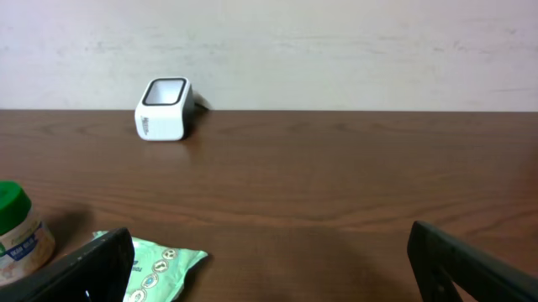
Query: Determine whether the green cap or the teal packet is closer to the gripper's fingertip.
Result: teal packet
